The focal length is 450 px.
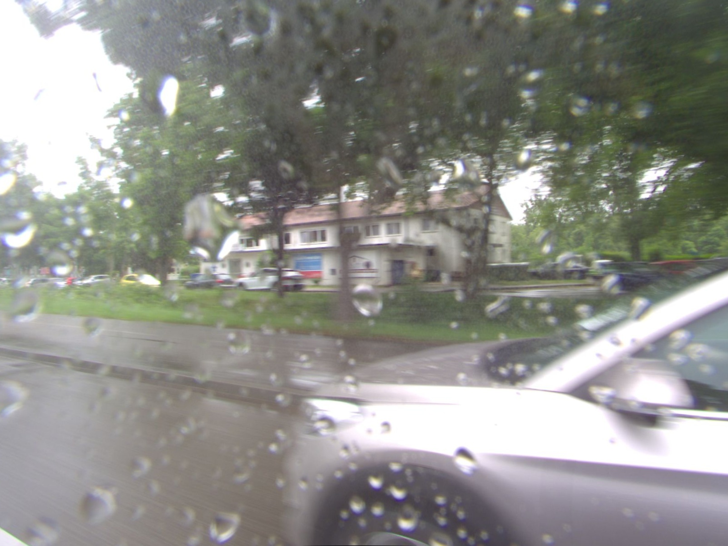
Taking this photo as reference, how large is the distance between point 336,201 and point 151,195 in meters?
22.0

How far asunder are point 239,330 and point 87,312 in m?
8.52

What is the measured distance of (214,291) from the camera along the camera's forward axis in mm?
24442

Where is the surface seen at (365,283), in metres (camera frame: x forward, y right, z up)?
(35.21, 0.08, -0.78)

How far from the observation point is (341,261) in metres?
10.2

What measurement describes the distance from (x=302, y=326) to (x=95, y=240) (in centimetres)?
3063

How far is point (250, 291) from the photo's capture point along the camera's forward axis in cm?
2439

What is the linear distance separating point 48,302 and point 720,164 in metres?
25.1

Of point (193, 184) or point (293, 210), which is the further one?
point (293, 210)

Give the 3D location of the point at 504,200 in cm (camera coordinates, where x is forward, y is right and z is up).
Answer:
(4630, 1442, 714)

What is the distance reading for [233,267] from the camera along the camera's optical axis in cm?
4229

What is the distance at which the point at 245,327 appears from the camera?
11.0 metres

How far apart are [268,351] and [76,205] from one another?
108ft

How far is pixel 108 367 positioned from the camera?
749cm

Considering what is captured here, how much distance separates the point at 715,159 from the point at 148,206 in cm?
2772

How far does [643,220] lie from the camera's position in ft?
121

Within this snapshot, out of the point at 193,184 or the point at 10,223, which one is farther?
the point at 10,223

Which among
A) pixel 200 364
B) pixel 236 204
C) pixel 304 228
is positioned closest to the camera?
pixel 200 364

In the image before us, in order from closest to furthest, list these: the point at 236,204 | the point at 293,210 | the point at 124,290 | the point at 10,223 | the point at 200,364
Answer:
the point at 200,364 → the point at 293,210 → the point at 236,204 → the point at 10,223 → the point at 124,290

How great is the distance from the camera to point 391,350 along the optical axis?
25.7 ft

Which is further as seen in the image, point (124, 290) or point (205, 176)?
point (124, 290)

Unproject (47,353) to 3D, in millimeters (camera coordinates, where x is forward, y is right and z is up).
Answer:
(8642, -6227, -1513)

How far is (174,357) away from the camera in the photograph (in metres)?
7.63
